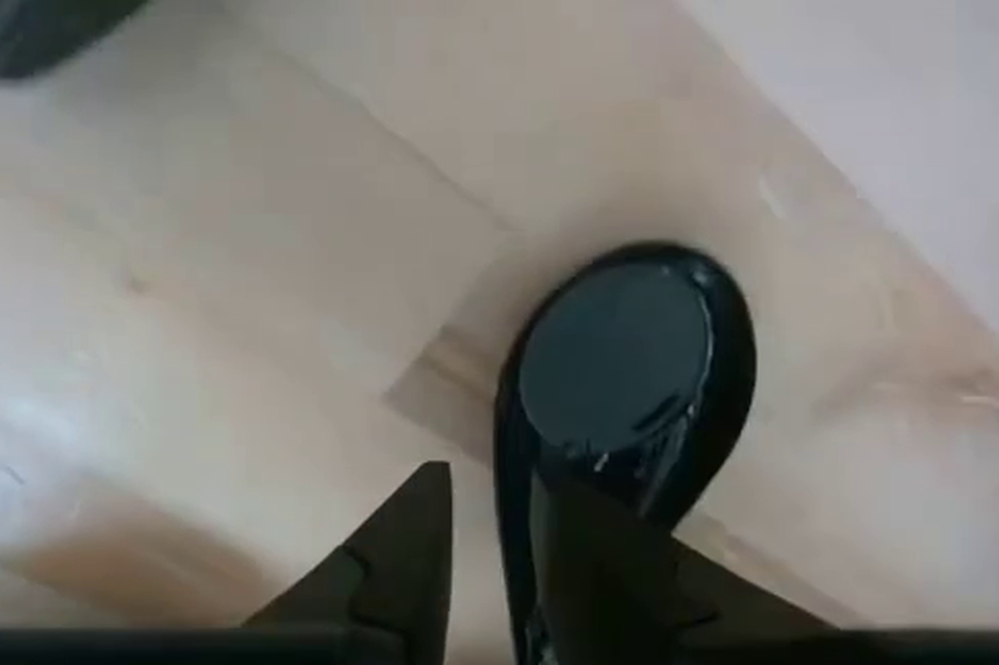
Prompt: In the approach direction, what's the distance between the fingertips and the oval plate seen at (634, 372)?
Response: approximately 2.3cm

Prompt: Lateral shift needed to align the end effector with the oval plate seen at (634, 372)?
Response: 2.8cm to the right

